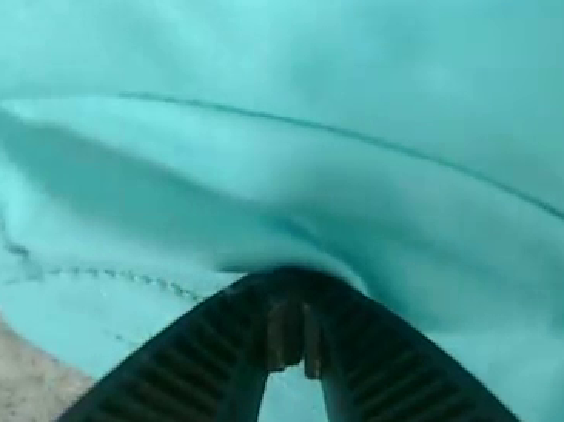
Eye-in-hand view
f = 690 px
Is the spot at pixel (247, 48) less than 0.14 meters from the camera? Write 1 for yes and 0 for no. 1
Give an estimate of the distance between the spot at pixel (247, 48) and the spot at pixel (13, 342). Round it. It's about 0.08 meters.
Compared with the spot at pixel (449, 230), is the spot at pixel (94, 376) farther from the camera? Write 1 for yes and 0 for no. 1
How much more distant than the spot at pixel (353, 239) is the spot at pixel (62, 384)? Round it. About 0.03 meters.
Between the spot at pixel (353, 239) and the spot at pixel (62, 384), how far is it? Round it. Close to 0.07 meters.
